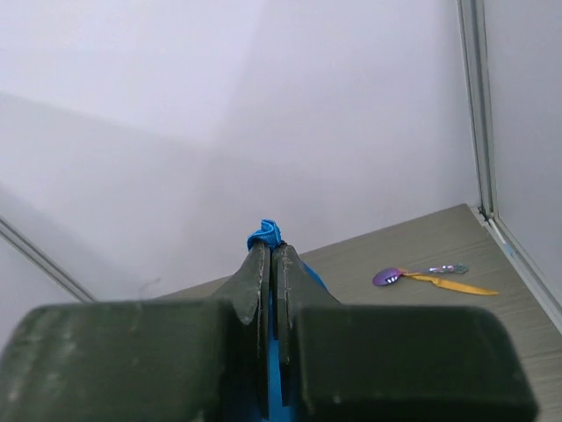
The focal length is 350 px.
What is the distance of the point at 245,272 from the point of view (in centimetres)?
10.6

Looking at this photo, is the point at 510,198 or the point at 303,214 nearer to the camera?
the point at 510,198

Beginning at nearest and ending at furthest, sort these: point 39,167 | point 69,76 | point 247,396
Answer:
1. point 247,396
2. point 69,76
3. point 39,167

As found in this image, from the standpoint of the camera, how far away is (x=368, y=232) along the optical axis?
93.0 centimetres

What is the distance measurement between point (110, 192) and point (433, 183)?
80.2cm

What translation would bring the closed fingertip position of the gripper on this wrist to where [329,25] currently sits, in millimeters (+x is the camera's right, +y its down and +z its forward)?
(89, -355, 472)

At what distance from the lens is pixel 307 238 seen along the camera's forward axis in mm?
949

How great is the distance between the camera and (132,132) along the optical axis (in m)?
0.76

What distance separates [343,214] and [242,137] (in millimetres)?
330

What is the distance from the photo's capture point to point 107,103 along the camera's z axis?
0.72 metres

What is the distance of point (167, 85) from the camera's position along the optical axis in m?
0.70

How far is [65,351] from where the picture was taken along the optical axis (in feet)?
0.10

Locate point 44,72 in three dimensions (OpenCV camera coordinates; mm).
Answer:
(-478, -277, 683)

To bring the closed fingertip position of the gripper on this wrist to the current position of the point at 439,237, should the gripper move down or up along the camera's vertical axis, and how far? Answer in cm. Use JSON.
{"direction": "down", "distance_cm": 4.6}

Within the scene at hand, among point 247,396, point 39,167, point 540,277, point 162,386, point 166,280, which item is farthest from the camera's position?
point 166,280

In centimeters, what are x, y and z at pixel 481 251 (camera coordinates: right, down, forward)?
(42.7, 8.8, 73.1)

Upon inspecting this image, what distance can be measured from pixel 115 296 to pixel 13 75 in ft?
2.32

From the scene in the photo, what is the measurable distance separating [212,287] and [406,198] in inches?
23.45

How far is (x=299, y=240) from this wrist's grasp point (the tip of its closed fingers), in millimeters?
809

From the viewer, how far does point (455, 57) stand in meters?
0.65

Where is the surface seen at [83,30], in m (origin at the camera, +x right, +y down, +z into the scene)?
(-0.370, -0.336, 0.634)

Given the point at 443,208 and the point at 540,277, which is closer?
the point at 540,277

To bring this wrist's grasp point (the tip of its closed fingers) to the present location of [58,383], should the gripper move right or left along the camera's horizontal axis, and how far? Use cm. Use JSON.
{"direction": "left", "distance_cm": 1.7}

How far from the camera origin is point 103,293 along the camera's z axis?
1.11m

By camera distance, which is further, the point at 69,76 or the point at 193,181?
the point at 193,181

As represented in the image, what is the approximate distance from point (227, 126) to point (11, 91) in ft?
1.48

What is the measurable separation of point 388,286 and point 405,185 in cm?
24.9
